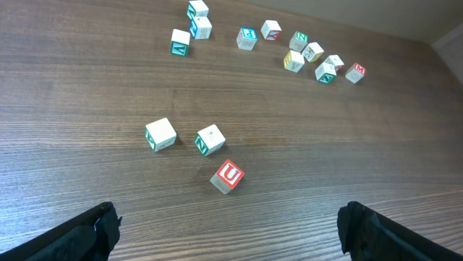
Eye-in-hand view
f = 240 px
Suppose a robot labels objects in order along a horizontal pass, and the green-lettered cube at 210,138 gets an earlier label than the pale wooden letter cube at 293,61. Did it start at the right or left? left
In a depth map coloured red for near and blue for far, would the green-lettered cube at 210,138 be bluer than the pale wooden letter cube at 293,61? no
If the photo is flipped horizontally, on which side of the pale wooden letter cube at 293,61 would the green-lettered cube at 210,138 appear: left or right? right
